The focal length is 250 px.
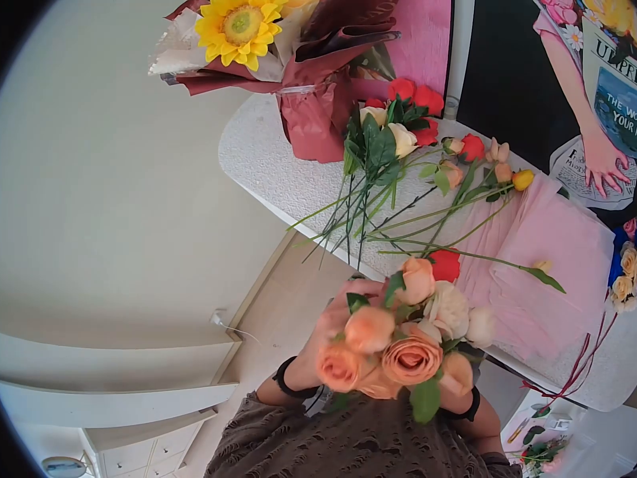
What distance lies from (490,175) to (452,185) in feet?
0.32

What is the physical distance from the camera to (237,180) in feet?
1.79

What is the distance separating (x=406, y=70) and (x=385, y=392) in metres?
0.51

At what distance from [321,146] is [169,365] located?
137.9 cm

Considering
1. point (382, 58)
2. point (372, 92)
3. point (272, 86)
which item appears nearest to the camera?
point (272, 86)

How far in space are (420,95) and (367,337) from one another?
1.399 feet

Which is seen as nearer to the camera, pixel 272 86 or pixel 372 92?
pixel 272 86

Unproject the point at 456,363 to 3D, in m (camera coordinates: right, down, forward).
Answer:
(0.094, 0.088, 0.134)

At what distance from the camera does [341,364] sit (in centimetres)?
13.6

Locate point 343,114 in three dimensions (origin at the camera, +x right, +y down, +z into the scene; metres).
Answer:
(0.039, -0.213, 0.378)

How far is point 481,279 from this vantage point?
32.3 centimetres

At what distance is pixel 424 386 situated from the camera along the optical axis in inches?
5.82

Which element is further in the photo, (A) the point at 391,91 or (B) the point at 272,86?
(A) the point at 391,91

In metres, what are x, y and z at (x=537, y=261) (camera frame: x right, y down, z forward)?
(0.340, 0.034, 0.267)

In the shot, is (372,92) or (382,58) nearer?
(382,58)

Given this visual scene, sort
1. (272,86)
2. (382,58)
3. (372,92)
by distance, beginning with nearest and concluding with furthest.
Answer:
1. (272,86)
2. (382,58)
3. (372,92)

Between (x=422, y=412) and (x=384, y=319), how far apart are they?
8.7 centimetres

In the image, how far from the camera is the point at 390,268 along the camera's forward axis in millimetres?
384

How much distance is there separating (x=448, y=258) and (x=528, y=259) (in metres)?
0.14

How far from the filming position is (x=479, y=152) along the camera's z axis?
0.35m

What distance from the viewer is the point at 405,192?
41.1 centimetres

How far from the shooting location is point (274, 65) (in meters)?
0.24

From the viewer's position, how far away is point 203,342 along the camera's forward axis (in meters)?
1.19
